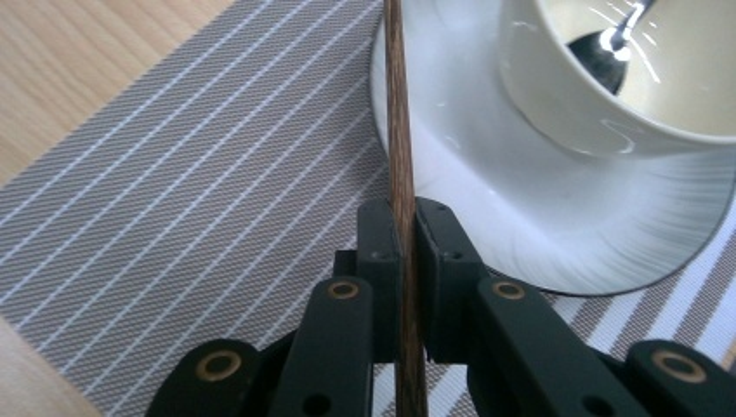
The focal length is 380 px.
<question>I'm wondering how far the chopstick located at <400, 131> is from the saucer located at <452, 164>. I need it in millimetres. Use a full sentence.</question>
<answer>The saucer located at <452, 164> and the chopstick located at <400, 131> are 60 mm apart.</answer>
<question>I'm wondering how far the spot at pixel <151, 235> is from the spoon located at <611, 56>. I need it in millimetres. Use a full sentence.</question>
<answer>The spoon located at <611, 56> and the spot at pixel <151, 235> are 217 mm apart.</answer>
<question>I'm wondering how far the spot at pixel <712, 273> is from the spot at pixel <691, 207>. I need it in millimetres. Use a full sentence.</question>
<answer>The spot at pixel <691, 207> and the spot at pixel <712, 273> are 47 mm apart.</answer>
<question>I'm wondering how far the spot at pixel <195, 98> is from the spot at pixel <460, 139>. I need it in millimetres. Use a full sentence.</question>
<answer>The spot at pixel <460, 139> and the spot at pixel <195, 98> are 129 mm apart.</answer>
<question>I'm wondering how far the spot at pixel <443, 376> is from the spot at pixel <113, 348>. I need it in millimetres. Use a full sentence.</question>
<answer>The spot at pixel <113, 348> and the spot at pixel <443, 376> are 139 mm apart.</answer>
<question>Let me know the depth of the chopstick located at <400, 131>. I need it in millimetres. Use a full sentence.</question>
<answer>Measured from the camera, the chopstick located at <400, 131> is 128 mm away.</answer>
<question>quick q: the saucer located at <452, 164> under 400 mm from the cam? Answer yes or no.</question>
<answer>Yes</answer>
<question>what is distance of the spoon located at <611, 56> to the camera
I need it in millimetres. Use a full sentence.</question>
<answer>The estimated depth of the spoon located at <611, 56> from the camera is 165 mm.</answer>
